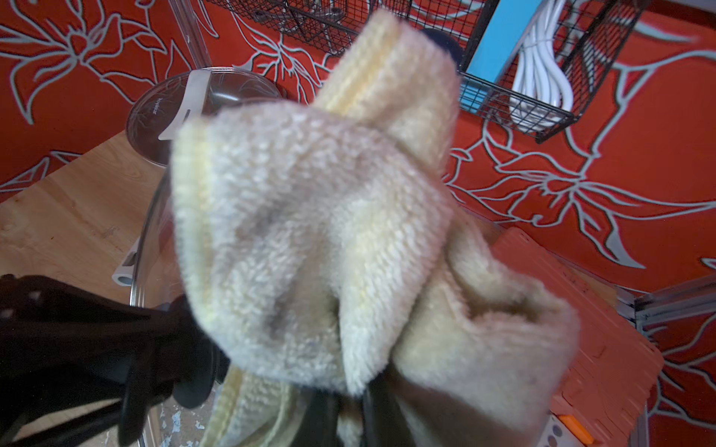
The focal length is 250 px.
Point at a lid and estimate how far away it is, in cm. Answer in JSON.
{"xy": [220, 86], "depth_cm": 61.5}
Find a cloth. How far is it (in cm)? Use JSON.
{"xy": [341, 273], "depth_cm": 6.7}
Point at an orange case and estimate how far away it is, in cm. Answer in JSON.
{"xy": [610, 377], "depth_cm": 35.2}
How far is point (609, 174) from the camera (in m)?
0.39
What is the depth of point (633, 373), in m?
0.36
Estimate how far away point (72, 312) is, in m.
0.13
